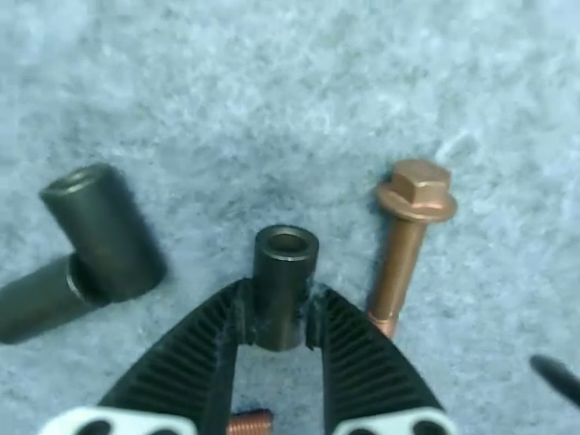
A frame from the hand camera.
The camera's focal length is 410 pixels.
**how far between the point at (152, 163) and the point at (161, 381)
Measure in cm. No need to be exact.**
Approximately 6 centimetres

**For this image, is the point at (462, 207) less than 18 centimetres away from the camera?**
Yep

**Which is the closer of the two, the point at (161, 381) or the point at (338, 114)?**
The point at (161, 381)

